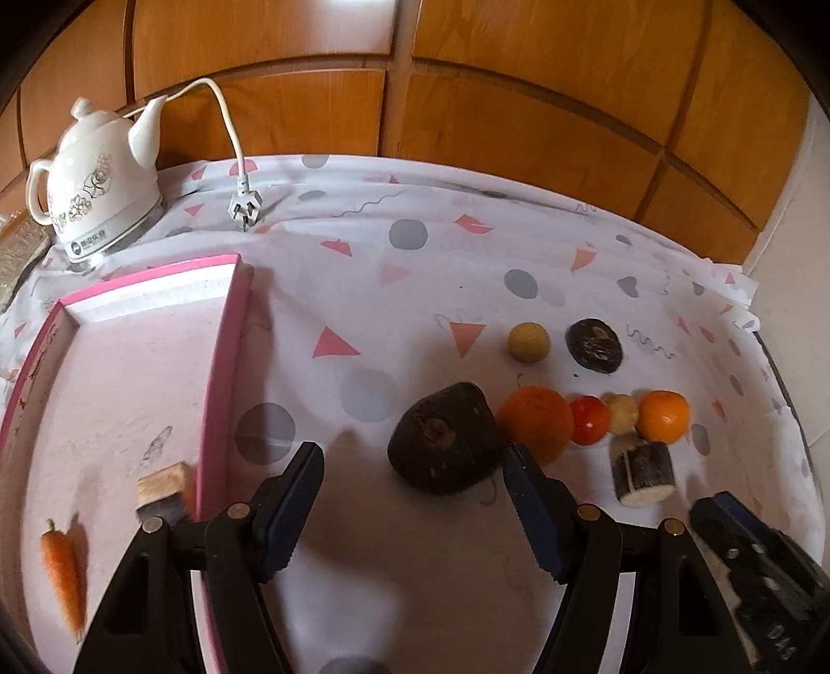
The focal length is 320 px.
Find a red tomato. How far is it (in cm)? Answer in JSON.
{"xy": [590, 419], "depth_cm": 14.9}
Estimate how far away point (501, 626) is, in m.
0.094
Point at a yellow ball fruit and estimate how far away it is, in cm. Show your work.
Location: (528, 341)
Opposite edges: (525, 363), (533, 322)
Span in pixels = sqrt((533 - 525)**2 + (363 - 322)**2) = 42 px
Real span ~ 2.6 cm
Distance = focal length * real span / span in pixels = 320 * 2.6 / 42 = 19.8 cm
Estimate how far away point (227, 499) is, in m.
0.110
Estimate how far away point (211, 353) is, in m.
0.153
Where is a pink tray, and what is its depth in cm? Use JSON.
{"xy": [221, 363], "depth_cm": 12.6}
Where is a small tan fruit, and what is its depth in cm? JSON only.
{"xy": [622, 411], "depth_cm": 15.4}
